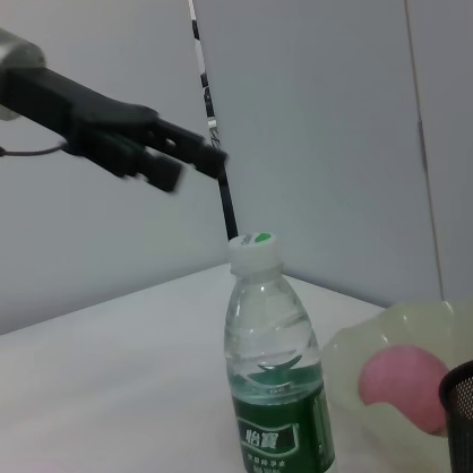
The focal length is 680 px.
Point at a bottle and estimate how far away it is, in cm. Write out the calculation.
Pixel: (271, 342)
Opposite edges: (227, 363), (318, 349)
Apparent size = √((318 - 227)² + (363 - 349)²) = 92 px
Real size ≈ 5.7 cm
Distance = focal length × real size / apparent size = 680 × 5.7 / 92 = 42.1 cm
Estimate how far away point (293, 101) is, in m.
0.808
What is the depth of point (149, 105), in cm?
95.6
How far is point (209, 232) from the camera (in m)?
1.016
